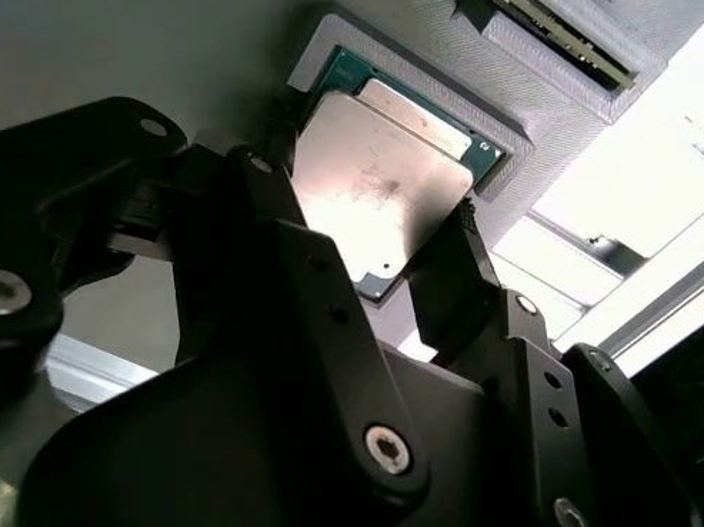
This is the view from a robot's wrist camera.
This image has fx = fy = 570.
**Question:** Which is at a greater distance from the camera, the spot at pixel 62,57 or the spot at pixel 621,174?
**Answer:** spot at pixel 621,174

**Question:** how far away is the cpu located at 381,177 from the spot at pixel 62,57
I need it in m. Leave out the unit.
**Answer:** 0.082

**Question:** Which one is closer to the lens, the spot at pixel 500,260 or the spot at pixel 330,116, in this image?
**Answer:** spot at pixel 330,116

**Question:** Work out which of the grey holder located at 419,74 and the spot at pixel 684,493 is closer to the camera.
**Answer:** spot at pixel 684,493

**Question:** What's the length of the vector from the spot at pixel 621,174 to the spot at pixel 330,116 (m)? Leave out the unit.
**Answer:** 0.087

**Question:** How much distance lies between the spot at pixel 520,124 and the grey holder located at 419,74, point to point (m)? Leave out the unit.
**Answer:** 0.032

